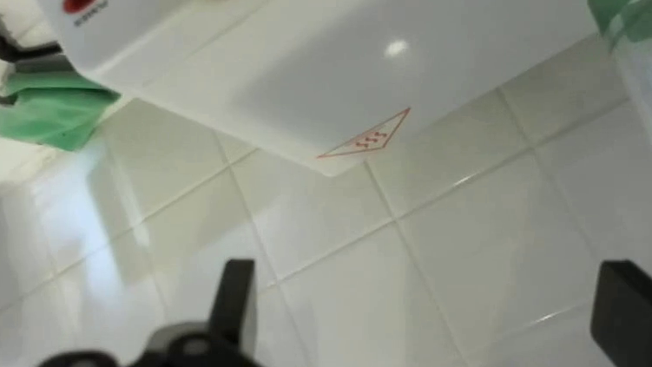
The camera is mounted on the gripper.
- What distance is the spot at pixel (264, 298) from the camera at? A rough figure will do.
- 21 in
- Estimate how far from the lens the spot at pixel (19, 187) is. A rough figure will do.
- 26 in
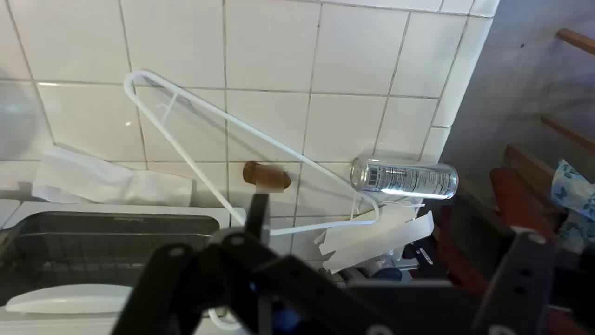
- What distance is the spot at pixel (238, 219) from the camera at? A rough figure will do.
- 20 in
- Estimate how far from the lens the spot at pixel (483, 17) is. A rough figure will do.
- 17 in
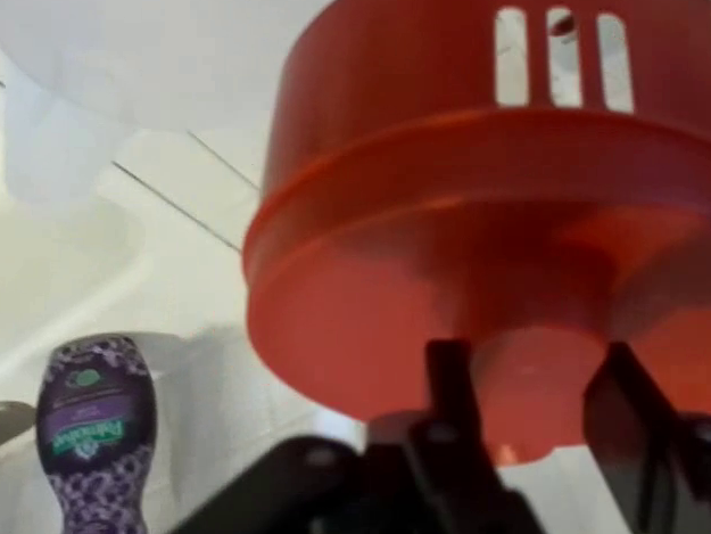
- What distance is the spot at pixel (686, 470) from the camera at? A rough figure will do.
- 5 in
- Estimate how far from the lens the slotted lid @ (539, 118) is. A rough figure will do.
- 6 in
